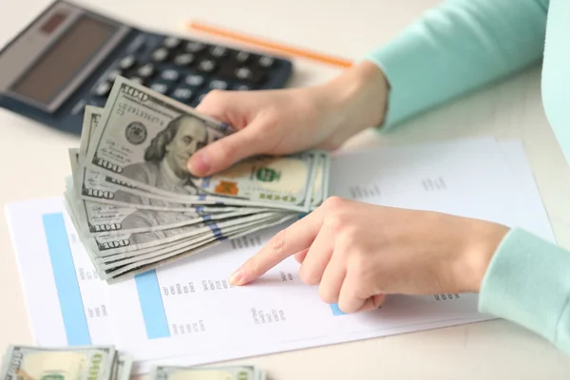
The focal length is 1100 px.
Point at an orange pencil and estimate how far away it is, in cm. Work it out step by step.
Pixel: (268, 44)
Edges: (188, 23), (351, 65)
Span in pixels = √((351 - 188)² + (65 - 23)²) = 168 px
Real span ≈ 13.0 cm
Distance = focal length × real span / span in pixels = 1100 × 13.0 / 168 = 85.1 cm
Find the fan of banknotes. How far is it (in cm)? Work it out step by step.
Pixel: (161, 189)
Edges: (66, 180), (327, 191)
Span in pixels = √((327 - 66)² + (191 - 180)²) = 261 px
Real span ≈ 16.9 cm
Distance = focal length × real span / span in pixels = 1100 × 16.9 / 261 = 71.2 cm
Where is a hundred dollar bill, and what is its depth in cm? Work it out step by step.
Pixel: (167, 147)
Edges: (99, 126), (310, 197)
Span in pixels = √((310 - 99)² + (197 - 126)²) = 223 px
Real span ≈ 14.6 cm
Distance = focal length × real span / span in pixels = 1100 × 14.6 / 223 = 72.0 cm
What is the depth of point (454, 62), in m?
0.797
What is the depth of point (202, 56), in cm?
81.6
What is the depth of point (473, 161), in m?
0.754
